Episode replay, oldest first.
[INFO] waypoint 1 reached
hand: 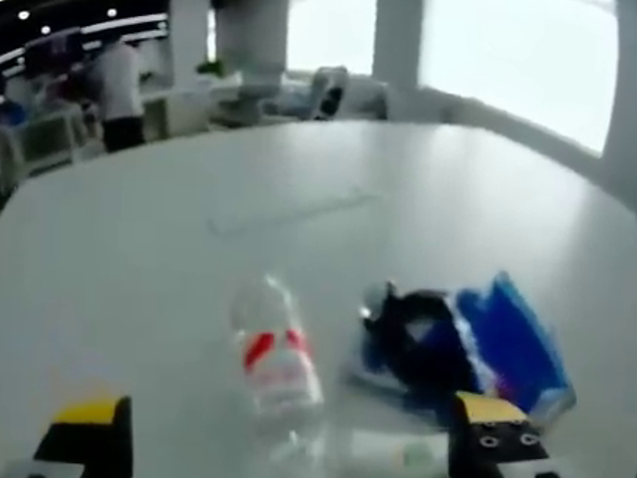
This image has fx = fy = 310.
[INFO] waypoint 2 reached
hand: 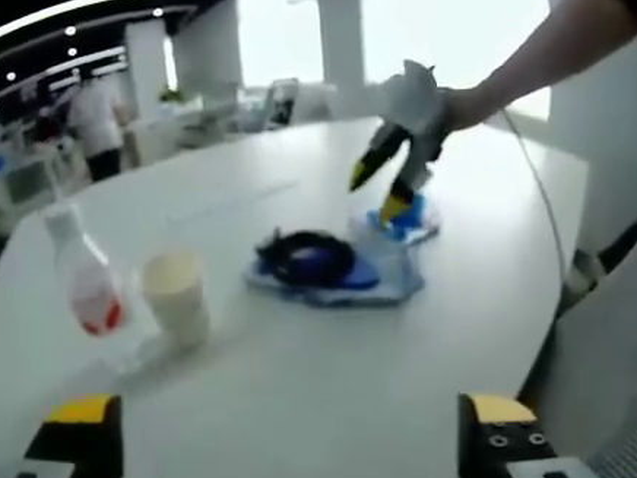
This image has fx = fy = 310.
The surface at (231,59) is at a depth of 412.7cm.
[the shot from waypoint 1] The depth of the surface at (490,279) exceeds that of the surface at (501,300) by 13.0cm.
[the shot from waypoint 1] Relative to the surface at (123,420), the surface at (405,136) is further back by 94.0cm.
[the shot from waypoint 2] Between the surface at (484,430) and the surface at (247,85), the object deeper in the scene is the surface at (247,85).
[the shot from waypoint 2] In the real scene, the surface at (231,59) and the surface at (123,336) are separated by 494.7cm, point to point.
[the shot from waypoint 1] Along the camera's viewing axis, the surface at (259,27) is 421.8cm out.
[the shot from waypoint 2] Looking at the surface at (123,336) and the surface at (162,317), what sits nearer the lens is the surface at (162,317).
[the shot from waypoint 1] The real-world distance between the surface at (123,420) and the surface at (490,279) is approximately 40.5cm.
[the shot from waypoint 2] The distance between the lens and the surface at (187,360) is 27.1cm.
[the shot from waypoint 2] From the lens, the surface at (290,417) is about 22.3cm away.
